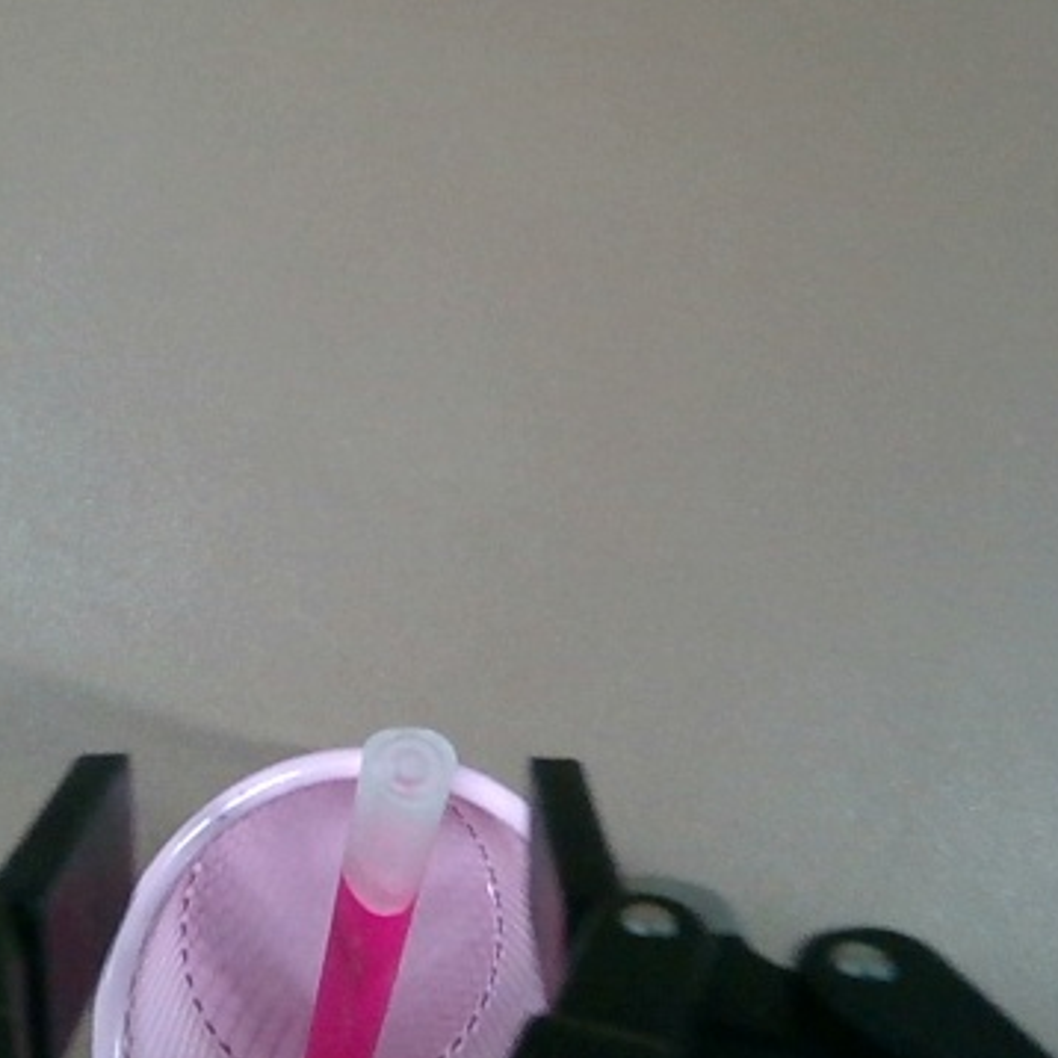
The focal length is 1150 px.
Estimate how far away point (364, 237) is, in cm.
32.6
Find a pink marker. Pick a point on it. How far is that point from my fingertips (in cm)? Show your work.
Where the fingertips would meet: pixel (326, 862), depth ≈ 16.4 cm
Pink marker: pixel (406, 772), depth ≈ 18.1 cm
Ahead = object depth - fingertip depth = 18.1 - 16.4 = 1.7 cm
Right of the fingertips ≈ 1.2 cm
Down from the fingertips ≈ -0.8 cm
Straight-line distance = √(ahead² + right² + down²) = √(1.7² + 1.2² + (-0.8)²) = 2.2 cm
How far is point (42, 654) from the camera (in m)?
0.29
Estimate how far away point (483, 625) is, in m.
0.30
